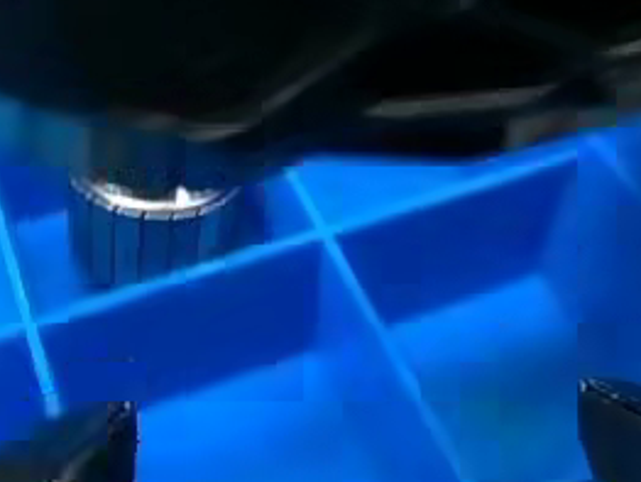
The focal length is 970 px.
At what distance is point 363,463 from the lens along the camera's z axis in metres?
0.169

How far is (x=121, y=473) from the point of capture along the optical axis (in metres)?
0.092

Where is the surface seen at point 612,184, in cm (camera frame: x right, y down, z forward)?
(5.0, -0.9, 16.8)

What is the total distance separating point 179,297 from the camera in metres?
0.153

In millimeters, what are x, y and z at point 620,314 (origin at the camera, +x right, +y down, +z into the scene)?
(53, 13, 174)

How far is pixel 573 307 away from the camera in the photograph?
0.188 m

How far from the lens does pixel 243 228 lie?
0.184m

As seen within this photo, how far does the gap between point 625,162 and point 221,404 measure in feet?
0.269

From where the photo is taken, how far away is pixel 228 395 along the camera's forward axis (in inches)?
6.92

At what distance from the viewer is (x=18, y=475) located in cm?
7.7

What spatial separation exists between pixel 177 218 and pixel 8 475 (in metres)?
0.099

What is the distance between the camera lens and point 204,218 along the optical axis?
0.175m

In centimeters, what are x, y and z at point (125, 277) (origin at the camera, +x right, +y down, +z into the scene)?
(-3.7, 0.7, 18.2)

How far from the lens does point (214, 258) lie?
0.182m
